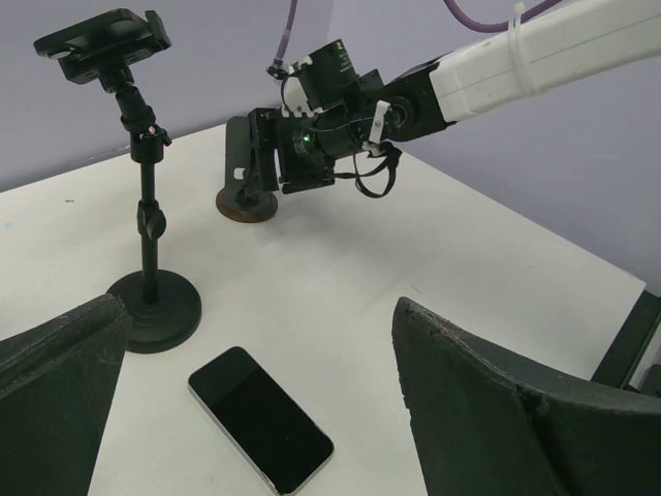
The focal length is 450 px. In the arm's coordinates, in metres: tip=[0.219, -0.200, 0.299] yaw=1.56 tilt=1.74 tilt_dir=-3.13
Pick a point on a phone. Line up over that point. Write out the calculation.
Phone: at (279, 438)
Where the gripper would land: below the picture
Gap right in the picture ≈ 0.042 m
Gap up in the picture ≈ 0.094 m
Picture right, in the arm's axes = (cos(yaw), sin(yaw)) = (cos(1.56), sin(1.56)) = (0.011, 1.000)
Picture up, in the arm's axes = (-sin(yaw), cos(yaw)) = (-1.000, 0.011)
Move = gap right × picture right + gap up × picture up = 0.042 × (0.011, 1.000) + 0.094 × (-1.000, 0.011) = (-0.094, 0.043) m
New position = tip + move = (0.219, -0.200) + (-0.094, 0.043) = (0.125, -0.157) m
Length of the move = √((-0.094)² + 0.043²) = 0.103 m
Lined up before moving (within 0.02 m)? 0.103 ≥ 0.02, so no
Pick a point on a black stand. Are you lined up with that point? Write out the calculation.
Black stand: at (160, 297)
Where the gripper would land: below the picture
Gap right in the picture ≈ -0.095 m
Gap up in the picture ≈ 0.243 m
Picture right, in the arm's axes = (cos(yaw), sin(yaw)) = (cos(1.56), sin(1.56)) = (0.011, 1.000)
Picture up, in the arm's axes = (-sin(yaw), cos(yaw)) = (-1.000, 0.011)
Move = gap right × picture right + gap up × picture up = -0.095 × (0.011, 1.000) + 0.243 × (-1.000, 0.011) = (-0.244, -0.092) m
New position = tip + move = (0.219, -0.200) + (-0.244, -0.092) = (-0.025, -0.292) m
Length of the move = √((-0.244)² + (-0.092)²) = 0.261 m
Lined up (within 0.02 m)? 0.261 ≥ 0.02, so no
